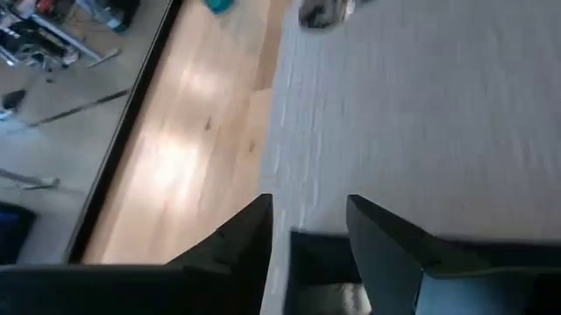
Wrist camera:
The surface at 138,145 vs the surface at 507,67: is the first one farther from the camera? yes
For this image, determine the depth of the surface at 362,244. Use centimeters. about 9.0cm
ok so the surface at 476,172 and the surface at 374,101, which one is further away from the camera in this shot the surface at 374,101
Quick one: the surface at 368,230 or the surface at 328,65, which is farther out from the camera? the surface at 328,65
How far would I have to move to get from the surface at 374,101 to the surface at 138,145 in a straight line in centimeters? about 40.4cm
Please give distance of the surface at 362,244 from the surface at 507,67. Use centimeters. about 24.4cm
